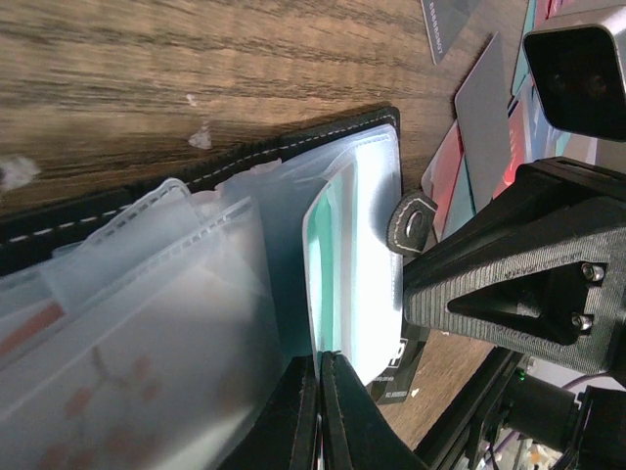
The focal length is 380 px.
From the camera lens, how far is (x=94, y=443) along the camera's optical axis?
0.071 m

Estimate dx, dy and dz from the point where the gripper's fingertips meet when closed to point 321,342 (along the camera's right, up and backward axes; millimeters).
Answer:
(1, 6, -12)

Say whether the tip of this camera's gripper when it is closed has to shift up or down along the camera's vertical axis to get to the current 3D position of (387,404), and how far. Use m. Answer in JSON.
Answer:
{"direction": "down", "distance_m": 0.050}

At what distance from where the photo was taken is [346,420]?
61mm

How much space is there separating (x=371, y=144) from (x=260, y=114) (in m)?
0.042

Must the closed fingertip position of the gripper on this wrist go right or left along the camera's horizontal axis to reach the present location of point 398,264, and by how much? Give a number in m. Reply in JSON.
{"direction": "right", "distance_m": 0.029}

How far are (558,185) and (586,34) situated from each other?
5.4 cm

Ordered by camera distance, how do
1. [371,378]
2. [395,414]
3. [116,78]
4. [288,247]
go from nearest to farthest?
[116,78] < [288,247] < [371,378] < [395,414]

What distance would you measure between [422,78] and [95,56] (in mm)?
116

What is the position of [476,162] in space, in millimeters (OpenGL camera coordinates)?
(86, 41, -206)

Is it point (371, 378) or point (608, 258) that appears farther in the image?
point (371, 378)

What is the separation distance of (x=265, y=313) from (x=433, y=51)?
0.118 m

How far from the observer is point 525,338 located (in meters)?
0.141

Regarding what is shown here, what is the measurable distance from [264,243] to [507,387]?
409 mm

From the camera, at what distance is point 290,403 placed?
0.067m

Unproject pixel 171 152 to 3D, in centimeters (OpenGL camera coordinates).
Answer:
(-2.9, 1.7, -7.7)

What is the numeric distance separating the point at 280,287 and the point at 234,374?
2.5cm

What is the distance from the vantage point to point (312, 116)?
105mm

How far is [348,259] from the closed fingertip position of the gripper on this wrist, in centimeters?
3.9

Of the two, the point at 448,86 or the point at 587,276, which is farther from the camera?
the point at 448,86

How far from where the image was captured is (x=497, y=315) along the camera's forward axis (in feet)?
0.485

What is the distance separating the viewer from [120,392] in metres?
0.074

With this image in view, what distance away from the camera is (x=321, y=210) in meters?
0.101

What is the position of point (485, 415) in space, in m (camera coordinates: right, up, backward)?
(0.158, -0.165, -0.355)

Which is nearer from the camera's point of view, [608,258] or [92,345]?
[92,345]

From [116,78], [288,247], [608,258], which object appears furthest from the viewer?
[608,258]

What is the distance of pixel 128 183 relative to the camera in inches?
2.81
